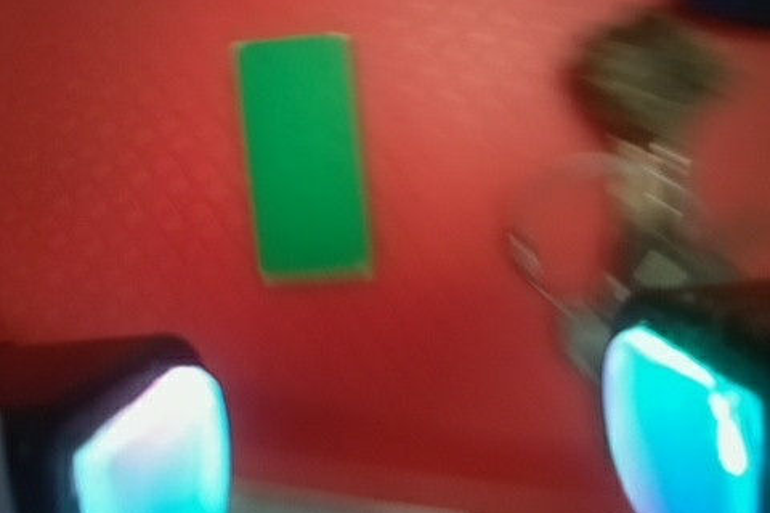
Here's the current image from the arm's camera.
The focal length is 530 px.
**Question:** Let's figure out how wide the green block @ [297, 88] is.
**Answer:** 3.5 centimetres

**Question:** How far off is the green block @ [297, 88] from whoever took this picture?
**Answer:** 16.2 centimetres

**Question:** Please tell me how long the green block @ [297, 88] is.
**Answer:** 7.4 centimetres

